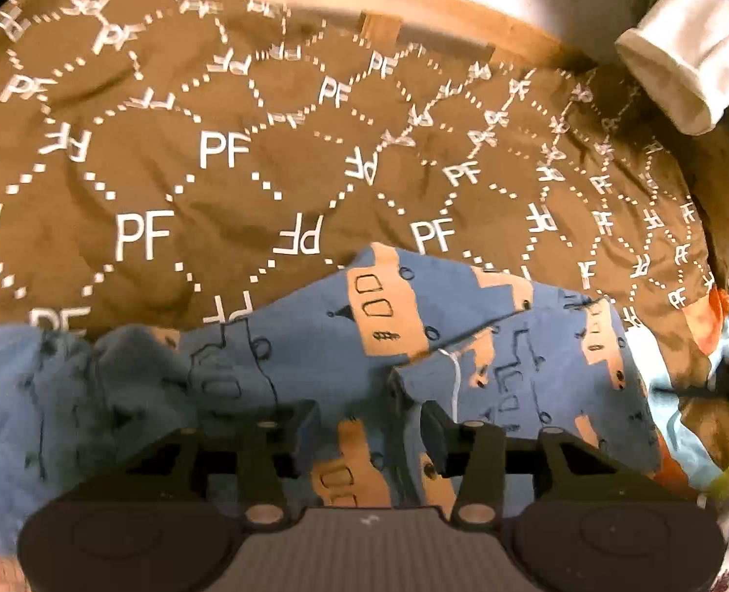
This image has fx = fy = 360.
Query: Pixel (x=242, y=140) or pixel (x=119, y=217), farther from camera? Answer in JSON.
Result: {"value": "pixel (x=242, y=140)"}
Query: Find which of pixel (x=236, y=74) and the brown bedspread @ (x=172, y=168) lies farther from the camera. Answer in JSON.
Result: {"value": "pixel (x=236, y=74)"}
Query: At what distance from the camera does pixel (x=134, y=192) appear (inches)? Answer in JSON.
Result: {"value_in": 6.2}
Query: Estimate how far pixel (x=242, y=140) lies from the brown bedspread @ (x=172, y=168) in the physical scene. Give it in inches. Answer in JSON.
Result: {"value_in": 1.9}
